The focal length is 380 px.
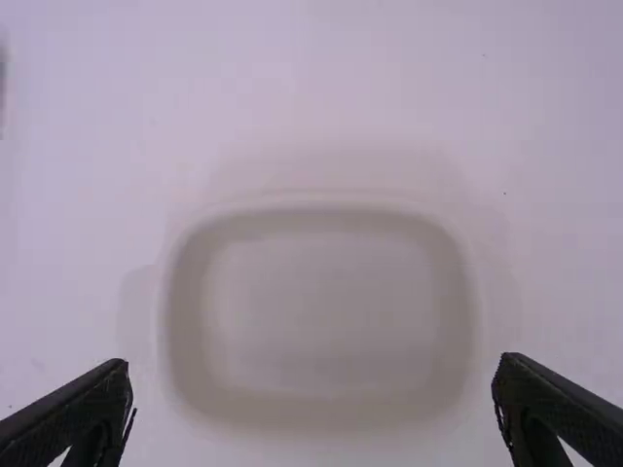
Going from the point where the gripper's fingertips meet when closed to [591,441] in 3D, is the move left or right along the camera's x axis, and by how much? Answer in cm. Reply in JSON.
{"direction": "right", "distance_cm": 4.6}

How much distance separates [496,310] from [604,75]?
0.637 ft

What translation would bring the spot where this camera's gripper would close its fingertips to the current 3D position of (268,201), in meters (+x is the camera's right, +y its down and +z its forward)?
(-0.028, -0.057, 0.140)

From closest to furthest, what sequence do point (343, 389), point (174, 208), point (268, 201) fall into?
point (268, 201), point (343, 389), point (174, 208)

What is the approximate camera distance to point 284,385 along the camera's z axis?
0.256 m

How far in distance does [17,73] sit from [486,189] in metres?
0.363

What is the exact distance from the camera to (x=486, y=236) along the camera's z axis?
26.8 centimetres

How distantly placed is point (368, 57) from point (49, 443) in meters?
0.293

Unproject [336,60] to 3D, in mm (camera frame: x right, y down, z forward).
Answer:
(18, -134, 287)

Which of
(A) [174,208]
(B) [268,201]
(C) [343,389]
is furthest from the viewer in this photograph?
(A) [174,208]

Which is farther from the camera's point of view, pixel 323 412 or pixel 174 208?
pixel 174 208

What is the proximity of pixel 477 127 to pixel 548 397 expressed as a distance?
24.4 centimetres

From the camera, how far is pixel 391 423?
25.2 centimetres

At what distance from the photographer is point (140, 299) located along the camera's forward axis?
0.268 metres

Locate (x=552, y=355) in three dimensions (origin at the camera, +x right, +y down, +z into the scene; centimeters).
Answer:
(16.3, 8.0, 25.8)

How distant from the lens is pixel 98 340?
0.265 metres

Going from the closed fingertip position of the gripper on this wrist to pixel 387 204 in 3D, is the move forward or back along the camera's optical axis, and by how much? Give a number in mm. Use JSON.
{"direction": "forward", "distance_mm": 146}

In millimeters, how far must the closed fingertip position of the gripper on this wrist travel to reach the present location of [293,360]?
171

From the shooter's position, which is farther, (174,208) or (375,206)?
(174,208)

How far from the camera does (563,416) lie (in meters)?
0.070

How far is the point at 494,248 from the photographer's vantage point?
0.876 feet

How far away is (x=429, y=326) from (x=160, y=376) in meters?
0.173

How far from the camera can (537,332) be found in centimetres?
26.0

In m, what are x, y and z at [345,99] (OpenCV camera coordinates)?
(0.024, -0.103, 0.283)

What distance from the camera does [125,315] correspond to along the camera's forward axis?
10.50 inches

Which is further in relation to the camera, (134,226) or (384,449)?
(134,226)

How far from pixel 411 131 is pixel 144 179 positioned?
0.198 m
